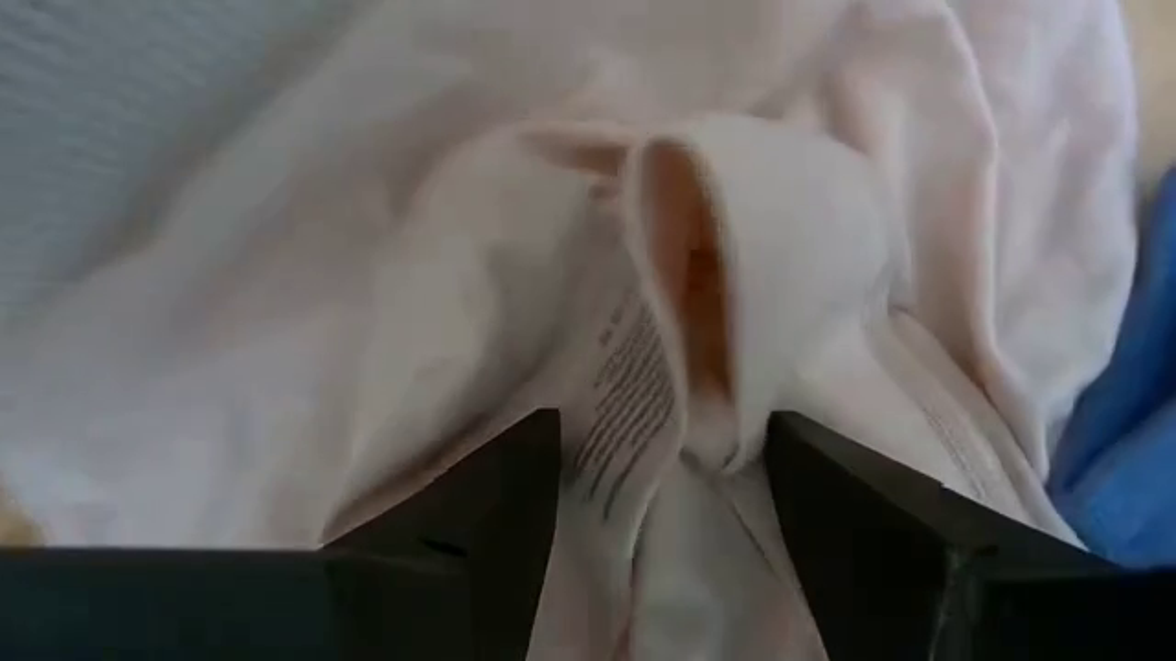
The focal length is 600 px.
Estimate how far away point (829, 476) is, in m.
0.08
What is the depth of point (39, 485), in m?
0.12
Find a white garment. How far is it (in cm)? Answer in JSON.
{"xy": [394, 285], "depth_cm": 11.2}
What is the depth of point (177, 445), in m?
0.12
